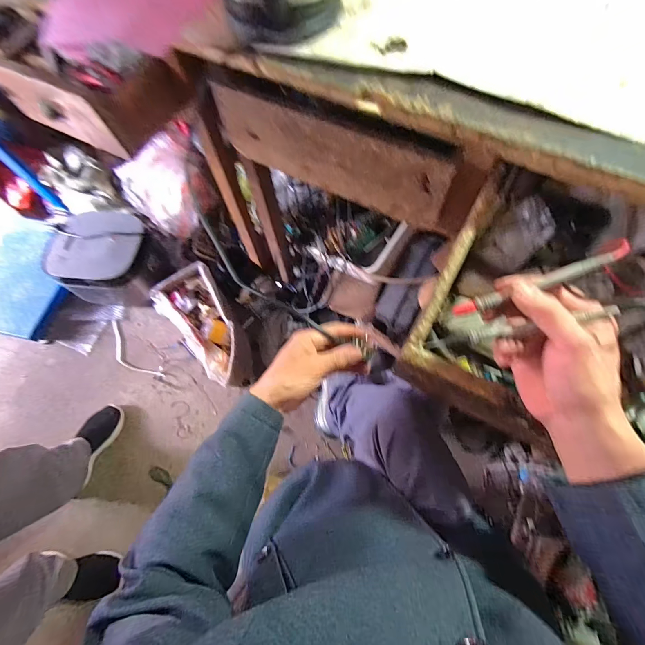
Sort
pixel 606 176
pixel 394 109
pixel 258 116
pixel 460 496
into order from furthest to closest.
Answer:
pixel 258 116, pixel 460 496, pixel 394 109, pixel 606 176

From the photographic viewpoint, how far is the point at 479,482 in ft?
3.102

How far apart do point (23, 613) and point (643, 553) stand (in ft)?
3.684

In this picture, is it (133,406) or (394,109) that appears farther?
(133,406)

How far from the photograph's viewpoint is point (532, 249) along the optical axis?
17.10 inches

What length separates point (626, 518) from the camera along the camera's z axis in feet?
0.818

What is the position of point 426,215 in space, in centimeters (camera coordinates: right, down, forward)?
(16.2, -16.7, 51.4)

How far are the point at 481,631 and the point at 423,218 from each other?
48.2 cm

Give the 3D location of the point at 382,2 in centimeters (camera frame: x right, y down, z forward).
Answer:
(7.9, -41.8, 43.1)

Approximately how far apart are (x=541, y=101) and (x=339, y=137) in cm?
24.5

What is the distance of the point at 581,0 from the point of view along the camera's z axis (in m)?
0.409

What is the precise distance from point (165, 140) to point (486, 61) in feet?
3.262

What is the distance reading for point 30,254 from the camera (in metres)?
1.199

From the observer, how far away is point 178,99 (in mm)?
629

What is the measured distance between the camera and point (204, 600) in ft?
1.041

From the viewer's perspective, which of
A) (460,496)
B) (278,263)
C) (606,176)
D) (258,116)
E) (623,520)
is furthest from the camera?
(278,263)

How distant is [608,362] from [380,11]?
486 millimetres

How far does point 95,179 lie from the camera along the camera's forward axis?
1107 millimetres

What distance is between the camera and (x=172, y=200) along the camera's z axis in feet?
3.637

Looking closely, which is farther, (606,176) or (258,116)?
(258,116)

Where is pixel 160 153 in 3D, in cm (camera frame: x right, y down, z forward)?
(-51.4, -53.8, 105.0)

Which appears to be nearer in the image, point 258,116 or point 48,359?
point 258,116

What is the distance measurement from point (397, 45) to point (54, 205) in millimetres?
1418
